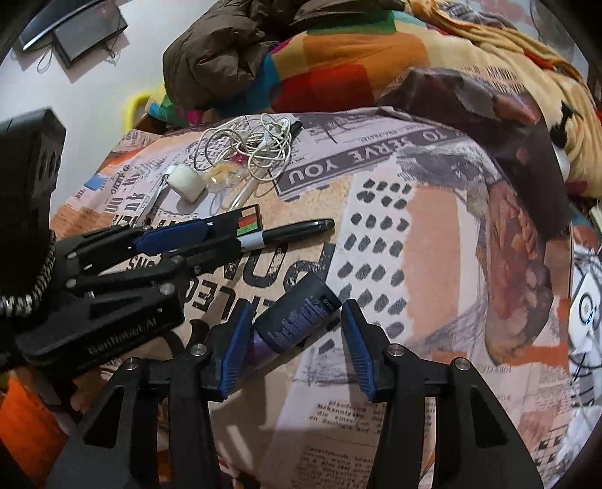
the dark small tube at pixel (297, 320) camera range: 4.3 in.
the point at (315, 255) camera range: 6.1 in.
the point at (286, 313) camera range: 4.3 in.
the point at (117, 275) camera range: 3.4 in.
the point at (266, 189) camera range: 7.8 in.
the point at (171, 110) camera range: 20.0 in.
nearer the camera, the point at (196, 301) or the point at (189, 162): The point at (196, 301).
